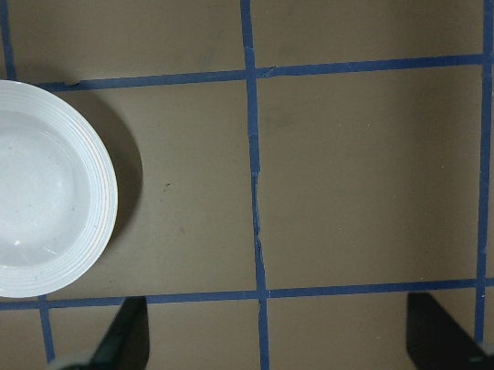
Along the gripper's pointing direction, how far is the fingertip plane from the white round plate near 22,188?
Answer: 11.4 inches.
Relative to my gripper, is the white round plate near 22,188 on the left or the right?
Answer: Left.
